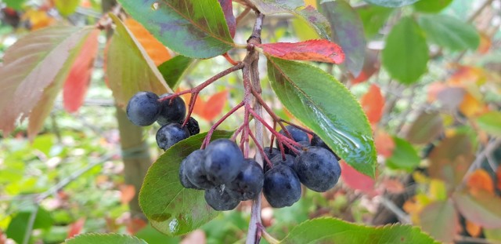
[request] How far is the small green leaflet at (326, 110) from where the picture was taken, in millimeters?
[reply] Around 164mm.
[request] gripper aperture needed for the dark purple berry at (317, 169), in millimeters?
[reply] Approximately 12mm.
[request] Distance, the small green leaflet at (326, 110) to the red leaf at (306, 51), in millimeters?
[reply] It's about 17mm.
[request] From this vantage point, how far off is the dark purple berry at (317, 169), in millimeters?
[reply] Approximately 166mm.
